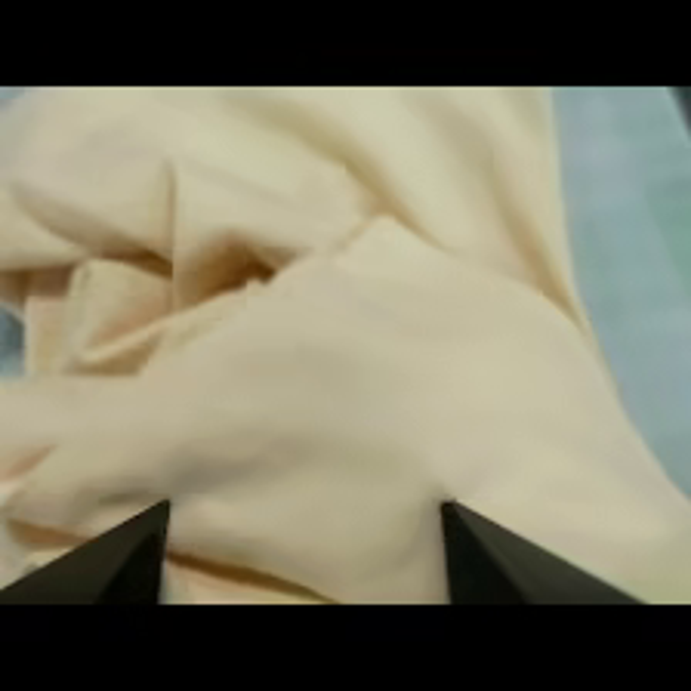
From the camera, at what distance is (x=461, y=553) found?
18.1 cm

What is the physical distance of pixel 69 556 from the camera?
0.499ft

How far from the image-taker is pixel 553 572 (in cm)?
14.6

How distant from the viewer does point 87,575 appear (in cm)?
14.4

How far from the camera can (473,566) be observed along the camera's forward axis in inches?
6.75

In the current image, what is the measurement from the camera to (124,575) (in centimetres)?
15.6

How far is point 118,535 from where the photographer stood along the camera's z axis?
0.547 feet
